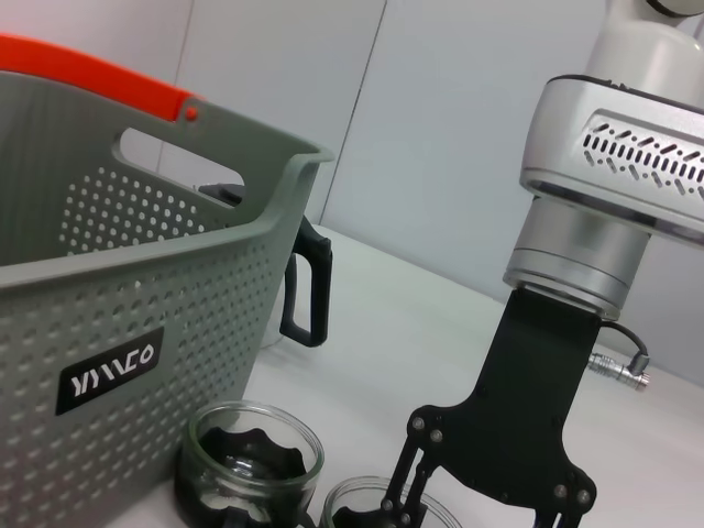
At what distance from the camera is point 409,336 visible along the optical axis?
27.67 inches

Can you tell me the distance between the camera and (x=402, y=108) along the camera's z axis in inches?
37.57

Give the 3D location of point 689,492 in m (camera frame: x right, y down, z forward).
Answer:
(0.290, 0.189, 0.570)

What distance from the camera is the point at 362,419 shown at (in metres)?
0.513

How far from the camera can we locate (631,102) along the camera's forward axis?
283 mm

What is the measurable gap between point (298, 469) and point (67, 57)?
1.078 ft

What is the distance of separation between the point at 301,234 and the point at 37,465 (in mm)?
292

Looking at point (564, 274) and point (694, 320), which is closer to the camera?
point (564, 274)

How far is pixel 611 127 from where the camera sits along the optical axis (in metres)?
0.284

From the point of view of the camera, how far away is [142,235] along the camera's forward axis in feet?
1.602

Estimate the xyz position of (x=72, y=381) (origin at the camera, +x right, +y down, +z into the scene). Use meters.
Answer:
(-0.105, 0.044, 0.260)

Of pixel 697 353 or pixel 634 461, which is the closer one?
pixel 634 461

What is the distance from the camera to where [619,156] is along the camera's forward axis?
283mm

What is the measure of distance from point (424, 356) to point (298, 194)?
331 millimetres

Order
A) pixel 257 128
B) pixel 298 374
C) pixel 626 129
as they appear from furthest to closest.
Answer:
pixel 298 374
pixel 257 128
pixel 626 129

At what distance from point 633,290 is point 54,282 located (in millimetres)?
790

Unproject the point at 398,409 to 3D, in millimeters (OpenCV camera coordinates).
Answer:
(44, 115, 546)

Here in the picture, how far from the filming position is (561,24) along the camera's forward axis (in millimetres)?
851

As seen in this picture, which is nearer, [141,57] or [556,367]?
[556,367]

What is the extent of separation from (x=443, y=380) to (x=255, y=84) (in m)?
0.387

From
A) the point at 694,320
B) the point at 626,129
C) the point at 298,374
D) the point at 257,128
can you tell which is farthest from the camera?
the point at 694,320

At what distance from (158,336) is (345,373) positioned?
29.4cm

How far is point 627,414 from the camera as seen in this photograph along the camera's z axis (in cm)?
68.7
